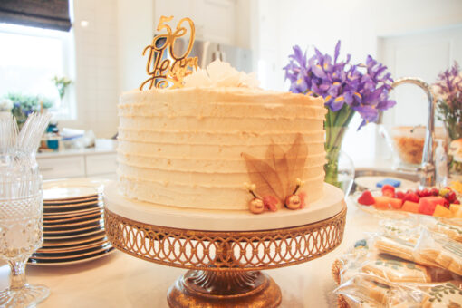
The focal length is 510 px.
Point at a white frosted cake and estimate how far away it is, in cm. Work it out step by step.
Location: (217, 142)
Opposite edges: (120, 144), (322, 140)
Size in the image = sqrt((322 - 120)^2 + (144 - 140)^2) = 202 px
True size ≈ 26.7 cm
Depth = focal length * true size / size in the image = 510 * 26.7 / 202 = 67.4 cm
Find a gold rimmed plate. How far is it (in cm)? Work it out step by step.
Location: (70, 261)
Opposite edges: (28, 264), (114, 250)
Size in the image = sqrt((114 - 28)^2 + (264 - 250)^2) = 87 px
True size ≈ 13.7 cm
Depth = focal length * true size / size in the image = 510 * 13.7 / 87 = 80.3 cm
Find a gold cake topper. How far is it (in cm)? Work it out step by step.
Location: (164, 65)
Opposite edges: (160, 87), (181, 19)
Size in the image = sqrt((181 - 160)^2 + (87 - 19)^2) = 71 px
True size ≈ 10.6 cm
Depth = focal length * true size / size in the image = 510 * 10.6 / 71 = 76.1 cm
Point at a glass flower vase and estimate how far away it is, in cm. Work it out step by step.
Location: (338, 160)
Opposite edges: (332, 127), (345, 196)
Size in the image = sqrt((345 - 332)^2 + (196 - 127)^2) = 70 px
True size ≈ 14.7 cm
Depth = focal length * true size / size in the image = 510 * 14.7 / 70 = 107.1 cm
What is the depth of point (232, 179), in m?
0.662
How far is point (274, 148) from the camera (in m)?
0.667
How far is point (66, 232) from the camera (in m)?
0.812
